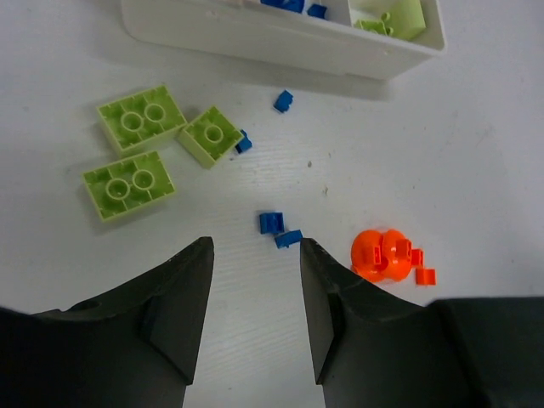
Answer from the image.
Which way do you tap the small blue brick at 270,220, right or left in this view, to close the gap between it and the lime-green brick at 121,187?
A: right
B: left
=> B
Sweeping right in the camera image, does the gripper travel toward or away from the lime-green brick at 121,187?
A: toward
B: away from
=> B
